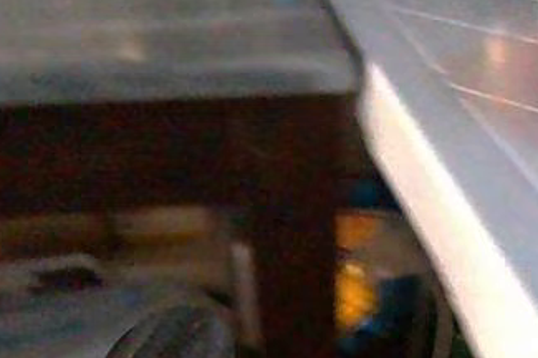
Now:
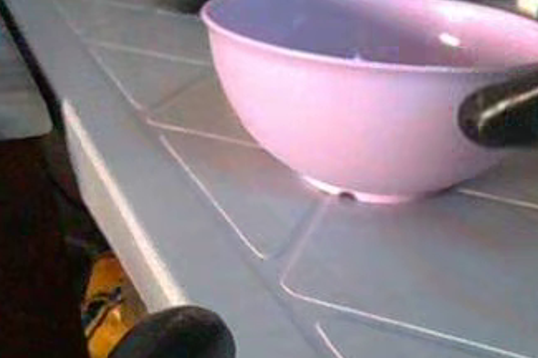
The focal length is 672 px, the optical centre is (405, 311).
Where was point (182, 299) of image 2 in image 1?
[503, 262]
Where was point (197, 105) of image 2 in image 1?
[495, 71]
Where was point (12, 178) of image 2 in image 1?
[314, 130]
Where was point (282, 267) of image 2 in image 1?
out of view
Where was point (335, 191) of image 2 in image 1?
out of view
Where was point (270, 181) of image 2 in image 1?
out of view
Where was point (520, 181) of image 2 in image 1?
out of view
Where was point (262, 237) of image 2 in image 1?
out of view
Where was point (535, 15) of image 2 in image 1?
out of view
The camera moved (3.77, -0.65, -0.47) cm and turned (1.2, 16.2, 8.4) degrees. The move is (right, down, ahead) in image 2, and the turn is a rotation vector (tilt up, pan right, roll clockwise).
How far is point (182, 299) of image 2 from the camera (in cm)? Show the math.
In image 1: (503, 262)
Lens distortion: small
Without the rotation = (503, 262) rotated by (-1.2, -16.2, -8.4) degrees = (305, 276)
Shift in x = 305 - 182 = 123 px
Pixels from centre = 305 - 405 = -100 px
Depth = (focal length * move right - pixels from centre * move ahead) / shift = (672 * 3.77 - (-100) * (-0.47)) / 123 = (2533.44 - 47) / 123 = 2486.44 / 123 = 20.2 cm
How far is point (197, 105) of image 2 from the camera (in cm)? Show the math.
In image 1: (495, 71)
Lens distortion: small
Without the rotation = (495, 71) rotated by (-1.2, -16.2, -8.4) degrees = (269, 88)
Shift in x = 269 - 197 = 72 px
Pixels from centre = 269 - 405 = -136 px
Depth = (focal length * move right - pixels from centre * move ahead) / shift = (672 * 3.77 - (-136) * (-0.47)) / 72 = (2533.44 - 63.92) / 72 = 2469.52 / 72 = 34.3 cm
